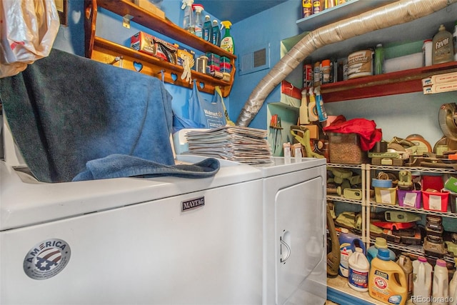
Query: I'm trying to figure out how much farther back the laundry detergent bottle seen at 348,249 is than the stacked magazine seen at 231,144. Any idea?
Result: 2.2 ft
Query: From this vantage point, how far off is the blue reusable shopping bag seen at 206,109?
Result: 5.2 ft
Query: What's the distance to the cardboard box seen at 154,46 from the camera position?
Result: 4.4 ft
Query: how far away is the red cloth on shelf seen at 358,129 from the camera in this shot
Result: 5.4 ft
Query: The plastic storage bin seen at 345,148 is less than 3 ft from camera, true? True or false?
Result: false
